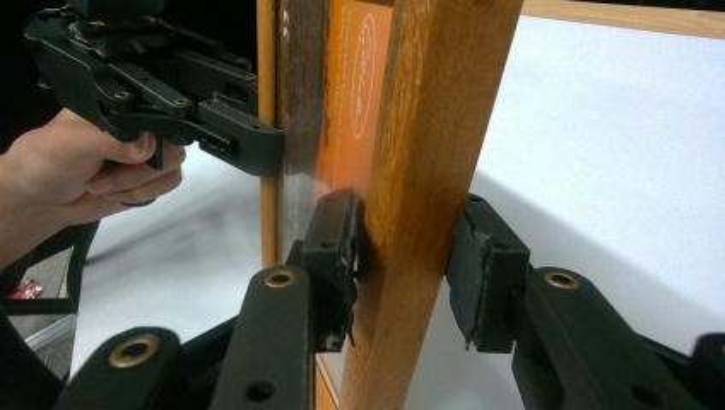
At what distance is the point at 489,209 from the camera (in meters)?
0.090

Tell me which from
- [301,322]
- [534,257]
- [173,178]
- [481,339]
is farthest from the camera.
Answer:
[173,178]

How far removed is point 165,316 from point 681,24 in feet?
1.616

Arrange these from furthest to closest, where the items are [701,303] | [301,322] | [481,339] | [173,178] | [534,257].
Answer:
[173,178]
[534,257]
[701,303]
[481,339]
[301,322]

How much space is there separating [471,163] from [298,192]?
0.096 m

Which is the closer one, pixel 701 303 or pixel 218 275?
pixel 701 303

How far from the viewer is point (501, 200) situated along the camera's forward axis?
227 mm

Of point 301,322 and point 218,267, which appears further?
point 218,267

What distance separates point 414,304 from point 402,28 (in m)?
0.063

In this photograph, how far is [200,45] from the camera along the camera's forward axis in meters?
0.213

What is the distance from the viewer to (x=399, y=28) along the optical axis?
0.068 m

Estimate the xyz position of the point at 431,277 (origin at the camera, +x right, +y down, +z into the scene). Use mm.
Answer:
(17, 18, 92)

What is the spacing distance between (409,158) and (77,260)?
0.349 m

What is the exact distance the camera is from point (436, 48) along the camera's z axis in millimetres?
65

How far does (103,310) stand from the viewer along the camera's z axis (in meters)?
0.262

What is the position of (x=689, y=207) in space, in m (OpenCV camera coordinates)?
(0.166, 0.002, 0.187)

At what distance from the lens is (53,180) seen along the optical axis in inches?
8.12

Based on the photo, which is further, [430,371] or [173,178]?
[173,178]

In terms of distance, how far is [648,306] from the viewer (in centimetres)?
15.9

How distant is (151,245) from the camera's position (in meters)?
0.303

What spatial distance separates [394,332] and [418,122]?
5.3 centimetres

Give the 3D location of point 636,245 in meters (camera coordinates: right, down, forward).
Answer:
(0.135, 0.020, 0.180)

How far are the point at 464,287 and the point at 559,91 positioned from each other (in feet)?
0.886
